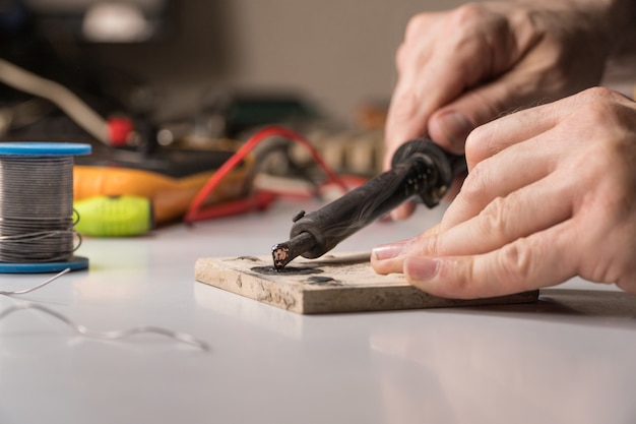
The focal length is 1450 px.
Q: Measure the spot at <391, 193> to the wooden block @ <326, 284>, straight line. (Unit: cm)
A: 10.1 cm.
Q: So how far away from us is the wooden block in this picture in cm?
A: 56.8 cm.
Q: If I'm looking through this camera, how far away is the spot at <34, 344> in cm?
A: 51.2 cm.
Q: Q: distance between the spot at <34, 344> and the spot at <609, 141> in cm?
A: 23.1 cm.
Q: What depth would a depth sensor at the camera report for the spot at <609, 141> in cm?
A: 56.0 cm.
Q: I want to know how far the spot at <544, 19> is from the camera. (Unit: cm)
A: 79.9 cm.
